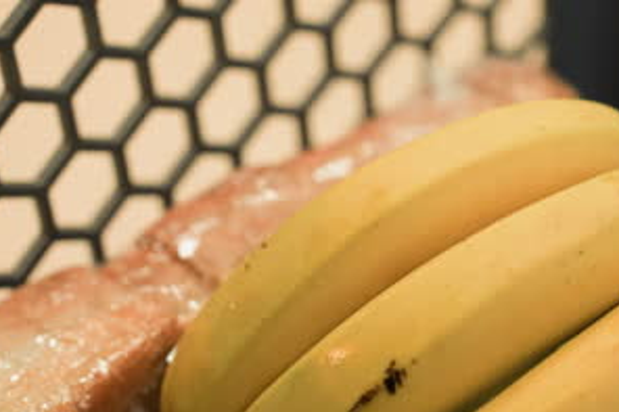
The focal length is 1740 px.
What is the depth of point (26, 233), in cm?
63.0
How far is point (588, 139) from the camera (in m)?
0.529
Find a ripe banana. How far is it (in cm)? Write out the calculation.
Location: (375, 252)
Edges: (162, 398), (601, 105)
Span in pixels = sqrt((601 - 162)^2 + (398 - 105)^2) = 528 px
True span ≈ 15.7 cm
Depth = focal length * true span / span in pixels = 1740 * 15.7 / 528 = 51.7 cm
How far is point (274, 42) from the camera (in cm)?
66.0
